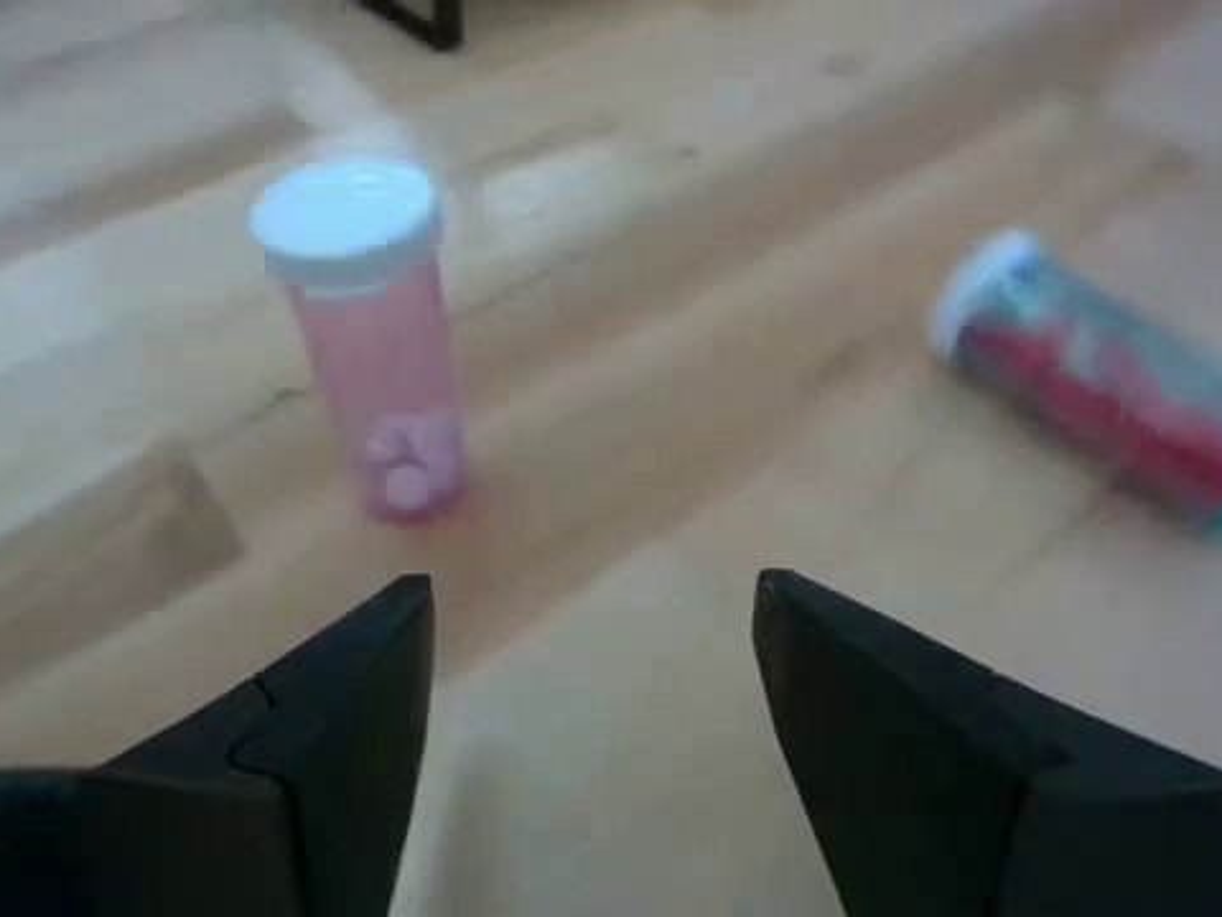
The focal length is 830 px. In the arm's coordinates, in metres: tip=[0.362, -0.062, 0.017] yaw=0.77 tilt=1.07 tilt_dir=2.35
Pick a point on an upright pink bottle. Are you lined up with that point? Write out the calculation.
Upright pink bottle: at (362, 334)
Where the gripper would land, going straight down: (583, 703)
Gap right in the picture ≈ -0.032 m
Gap up in the picture ≈ 0.036 m
Picture right, in the arm's axes = (cos(yaw), sin(yaw)) = (cos(0.77), sin(0.77)) = (0.718, 0.696)
Picture up, in the arm's axes = (-sin(yaw), cos(yaw)) = (-0.696, 0.718)
Move = gap right · picture right + gap up · picture up = -0.032 · (0.718, 0.696) + 0.036 · (-0.696, 0.718) = (-0.048, 0.004) m
New position = tip + move = (0.362, -0.062) + (-0.048, 0.004) = (0.314, -0.058) m
Distance to move = √((-0.048)² + 0.004²) = 0.048 m
Lined up (within 0.02 m)? 0.048 ≥ 0.02, so no
